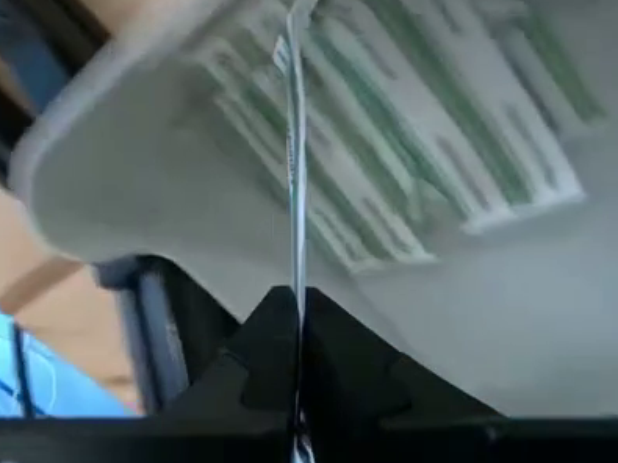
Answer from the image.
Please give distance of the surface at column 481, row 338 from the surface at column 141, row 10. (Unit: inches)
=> Looks like 7.1 inches.
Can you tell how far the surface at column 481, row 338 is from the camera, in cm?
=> Roughly 21.9 centimeters.
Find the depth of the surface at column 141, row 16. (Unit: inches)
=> Close to 6.1 inches.
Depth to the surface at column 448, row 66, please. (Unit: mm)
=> I'd estimate 145 millimeters.
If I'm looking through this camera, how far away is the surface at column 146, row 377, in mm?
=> 138 millimeters.
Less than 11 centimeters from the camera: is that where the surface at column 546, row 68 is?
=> no
